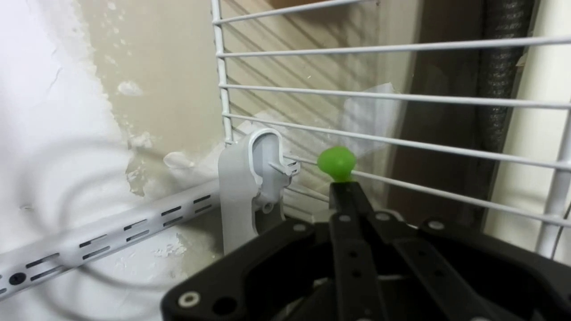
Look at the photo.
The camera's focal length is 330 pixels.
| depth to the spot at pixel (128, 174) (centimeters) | 27.5 |
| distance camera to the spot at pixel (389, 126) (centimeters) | 61.4 |
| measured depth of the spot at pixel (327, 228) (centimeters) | 12.9 |
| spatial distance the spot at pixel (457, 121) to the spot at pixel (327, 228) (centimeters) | 91.3 |
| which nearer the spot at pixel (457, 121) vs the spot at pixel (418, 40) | spot at pixel (418, 40) |
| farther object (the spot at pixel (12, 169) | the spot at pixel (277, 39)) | spot at pixel (277, 39) |
